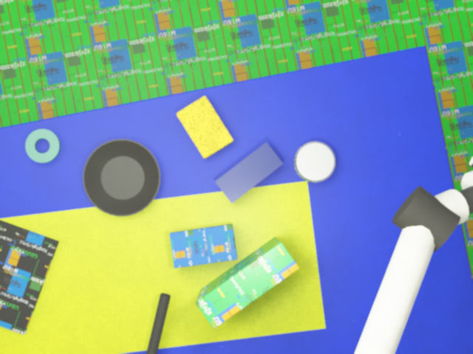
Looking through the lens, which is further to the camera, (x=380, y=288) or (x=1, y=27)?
(x=1, y=27)

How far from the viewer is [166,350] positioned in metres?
2.098

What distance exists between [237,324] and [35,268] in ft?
1.435

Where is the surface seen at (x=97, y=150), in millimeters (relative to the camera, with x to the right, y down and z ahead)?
(-289, -54, 2086)

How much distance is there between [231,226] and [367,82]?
1.378ft

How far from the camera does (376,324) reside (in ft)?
5.474

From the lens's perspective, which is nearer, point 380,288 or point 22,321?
point 380,288

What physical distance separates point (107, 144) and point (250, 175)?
0.998ft

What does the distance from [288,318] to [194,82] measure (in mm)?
1068

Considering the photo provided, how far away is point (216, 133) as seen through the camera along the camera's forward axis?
81.71 inches

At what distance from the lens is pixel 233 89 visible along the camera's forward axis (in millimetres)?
2112

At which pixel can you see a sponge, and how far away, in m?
(205, 127), 2.076 m

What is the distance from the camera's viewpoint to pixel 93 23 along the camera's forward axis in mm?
2973

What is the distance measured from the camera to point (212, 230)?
203.0 cm

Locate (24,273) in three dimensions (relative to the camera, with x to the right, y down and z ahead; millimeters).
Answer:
(-440, 202, 2091)

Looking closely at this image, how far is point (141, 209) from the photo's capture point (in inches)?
81.96

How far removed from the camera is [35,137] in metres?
2.091

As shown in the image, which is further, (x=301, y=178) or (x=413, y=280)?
(x=301, y=178)
